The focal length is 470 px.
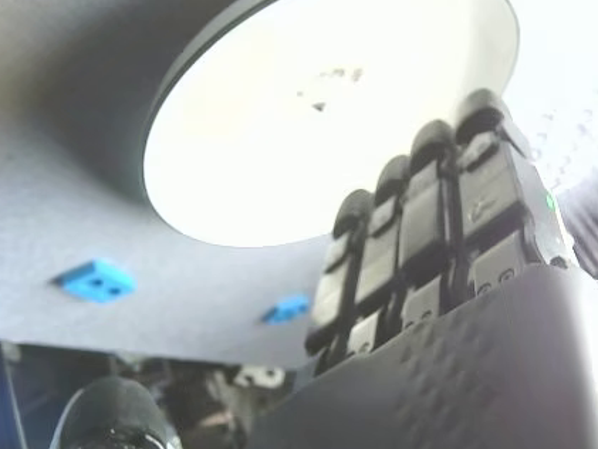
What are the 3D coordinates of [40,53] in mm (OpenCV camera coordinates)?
(-85, -56, 172)

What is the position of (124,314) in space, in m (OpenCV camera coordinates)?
(-0.133, 0.070, 0.369)

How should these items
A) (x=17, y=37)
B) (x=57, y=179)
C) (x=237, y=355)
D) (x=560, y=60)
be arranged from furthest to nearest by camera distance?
1. (x=237, y=355)
2. (x=560, y=60)
3. (x=57, y=179)
4. (x=17, y=37)

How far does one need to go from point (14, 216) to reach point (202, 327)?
25.6 cm

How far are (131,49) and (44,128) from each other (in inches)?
1.91

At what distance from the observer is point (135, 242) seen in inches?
11.47

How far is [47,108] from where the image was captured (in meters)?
0.191

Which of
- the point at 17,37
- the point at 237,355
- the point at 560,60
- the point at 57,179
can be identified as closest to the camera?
the point at 17,37

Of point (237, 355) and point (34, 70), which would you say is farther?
point (237, 355)

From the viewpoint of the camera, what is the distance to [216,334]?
499 mm

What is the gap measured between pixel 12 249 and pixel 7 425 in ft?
1.259

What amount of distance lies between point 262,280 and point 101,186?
0.683ft

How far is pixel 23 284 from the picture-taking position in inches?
11.10

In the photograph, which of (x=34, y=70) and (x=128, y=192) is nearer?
(x=34, y=70)

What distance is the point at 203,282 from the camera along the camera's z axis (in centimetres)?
37.7

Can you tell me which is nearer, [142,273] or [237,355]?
[142,273]

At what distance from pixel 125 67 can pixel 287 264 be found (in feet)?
0.836

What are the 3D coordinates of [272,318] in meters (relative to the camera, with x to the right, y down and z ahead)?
(-0.030, 0.106, 0.521)

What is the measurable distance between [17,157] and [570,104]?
0.375 meters

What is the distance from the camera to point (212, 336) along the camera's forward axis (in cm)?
49.9

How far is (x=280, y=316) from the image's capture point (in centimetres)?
52.4

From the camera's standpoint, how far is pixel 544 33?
0.273 metres

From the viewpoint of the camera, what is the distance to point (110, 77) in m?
0.190
